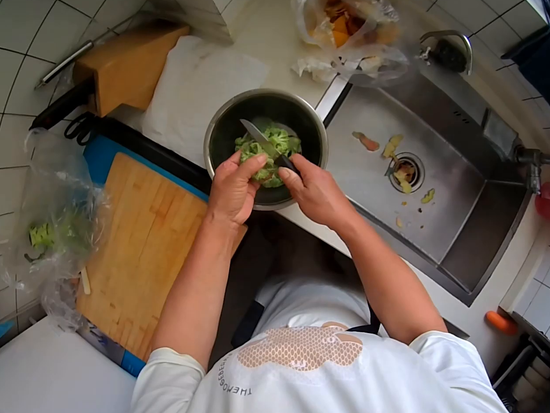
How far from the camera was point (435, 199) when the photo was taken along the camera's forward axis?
0.678 m

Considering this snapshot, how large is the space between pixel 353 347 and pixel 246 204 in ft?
0.791

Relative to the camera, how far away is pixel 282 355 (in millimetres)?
260

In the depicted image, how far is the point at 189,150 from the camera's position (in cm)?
52.1

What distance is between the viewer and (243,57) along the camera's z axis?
0.487 m

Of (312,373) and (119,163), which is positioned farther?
(119,163)

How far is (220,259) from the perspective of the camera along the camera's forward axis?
1.153ft

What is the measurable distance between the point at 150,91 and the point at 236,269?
0.861 metres

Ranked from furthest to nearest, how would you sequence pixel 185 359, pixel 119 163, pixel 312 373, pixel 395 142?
pixel 395 142
pixel 119 163
pixel 185 359
pixel 312 373

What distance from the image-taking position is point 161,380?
24.8 centimetres

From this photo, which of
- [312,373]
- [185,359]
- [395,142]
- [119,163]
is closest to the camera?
[312,373]

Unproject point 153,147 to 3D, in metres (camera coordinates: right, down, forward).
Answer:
(-0.250, -0.126, 0.514)

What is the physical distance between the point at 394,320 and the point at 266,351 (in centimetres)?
17.7

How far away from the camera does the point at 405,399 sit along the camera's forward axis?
178 mm

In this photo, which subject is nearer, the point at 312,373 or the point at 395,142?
the point at 312,373

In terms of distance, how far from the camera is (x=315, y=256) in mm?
1071

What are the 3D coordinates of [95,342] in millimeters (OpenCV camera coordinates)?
(-503, 369, 559)

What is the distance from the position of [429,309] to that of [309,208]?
0.708 feet

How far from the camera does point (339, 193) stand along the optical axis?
0.345m

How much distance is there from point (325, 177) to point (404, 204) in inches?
17.14

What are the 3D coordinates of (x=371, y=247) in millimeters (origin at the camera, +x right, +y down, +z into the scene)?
(120, 49, 319)

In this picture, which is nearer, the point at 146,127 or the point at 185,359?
the point at 185,359

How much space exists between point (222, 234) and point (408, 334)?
0.287 m
